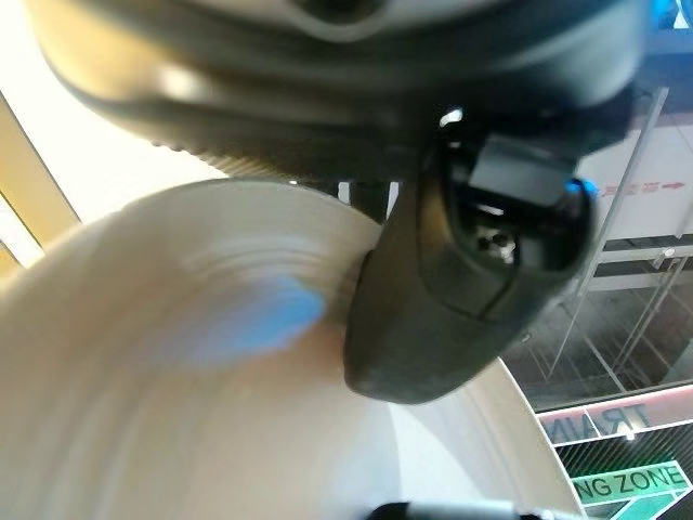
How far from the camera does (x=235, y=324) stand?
0.308 ft

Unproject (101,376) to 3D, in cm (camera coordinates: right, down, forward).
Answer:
(-5.7, 2.2, 7.3)

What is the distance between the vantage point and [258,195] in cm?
8.5

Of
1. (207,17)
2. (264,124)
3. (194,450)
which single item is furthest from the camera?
(194,450)

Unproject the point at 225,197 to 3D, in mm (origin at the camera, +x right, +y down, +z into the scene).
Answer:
(-34, -19, 82)

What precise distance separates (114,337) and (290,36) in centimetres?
7.4

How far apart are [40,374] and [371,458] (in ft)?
0.29

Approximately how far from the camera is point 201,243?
8.0 centimetres

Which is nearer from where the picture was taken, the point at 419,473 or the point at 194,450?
the point at 194,450

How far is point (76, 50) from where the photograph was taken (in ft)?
0.14

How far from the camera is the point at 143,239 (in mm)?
76

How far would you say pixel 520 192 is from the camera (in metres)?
0.05

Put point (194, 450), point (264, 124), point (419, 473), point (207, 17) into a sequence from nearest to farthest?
point (207, 17) < point (264, 124) < point (194, 450) < point (419, 473)

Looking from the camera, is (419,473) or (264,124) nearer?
(264,124)

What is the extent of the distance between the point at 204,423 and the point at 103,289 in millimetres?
40

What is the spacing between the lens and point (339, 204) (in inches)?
3.60

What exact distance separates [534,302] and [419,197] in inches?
1.03

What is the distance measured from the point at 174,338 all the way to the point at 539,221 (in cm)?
8.7

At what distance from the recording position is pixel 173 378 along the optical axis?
81 millimetres

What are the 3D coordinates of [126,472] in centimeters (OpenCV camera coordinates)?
(-5.1, 4.3, 7.2)

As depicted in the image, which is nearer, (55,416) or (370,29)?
(370,29)

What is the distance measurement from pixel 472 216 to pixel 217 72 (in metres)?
0.04

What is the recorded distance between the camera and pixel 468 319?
2.48 inches
